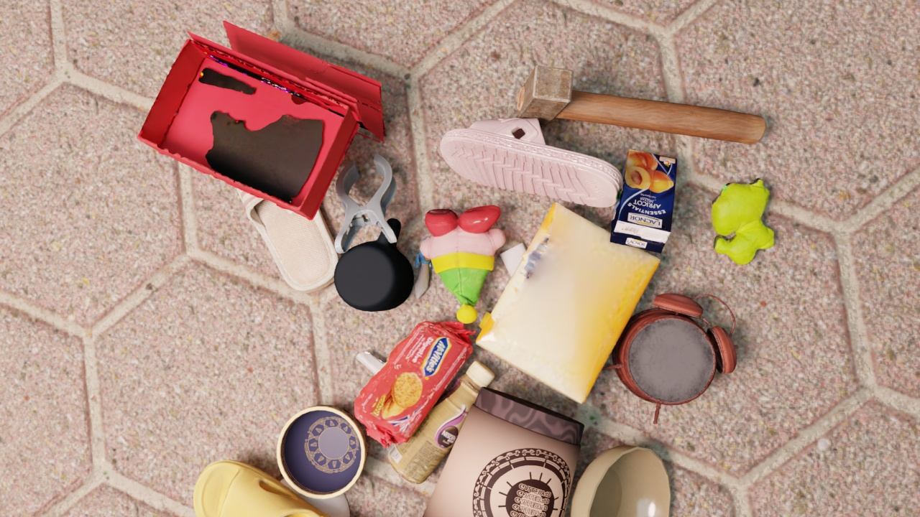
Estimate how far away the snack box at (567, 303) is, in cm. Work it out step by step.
Endpoints: (604, 229), (525, 374)
Physical span ≈ 19.7 cm
Span in pixels = √((604 − 525)² + (374 − 229)²) = 165 px
Focal length ≈ 660 px
Distance from the camera = focal length × physical span ÷ span in pixels = 660 × 19.7 ÷ 165 = 78.8 cm
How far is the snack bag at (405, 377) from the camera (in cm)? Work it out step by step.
Endpoints: (457, 321), (371, 438)
Physical span ≈ 17.6 cm
Span in pixels = √((457 − 371)² + (438 − 321)²) = 145 px
Distance from the camera = focal length × physical span ÷ span in pixels = 660 × 17.6 ÷ 145 = 80.1 cm
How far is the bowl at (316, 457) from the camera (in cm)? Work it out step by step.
Endpoints: (321, 405), (321, 498)
Physical span ≈ 11.8 cm
Span in pixels = 498 − 405 = 93 px
Distance from the camera = focal length × physical span ÷ span in pixels = 660 × 11.8 ÷ 93 = 83.7 cm
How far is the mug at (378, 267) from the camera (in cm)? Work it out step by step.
Endpoints: (334, 275), (414, 275)
Physical span ≈ 10.1 cm
Span in pixels = 414 − 334 = 80 px
Distance from the camera = focal length × physical span ÷ span in pixels = 660 × 10.1 ÷ 80 = 83.3 cm
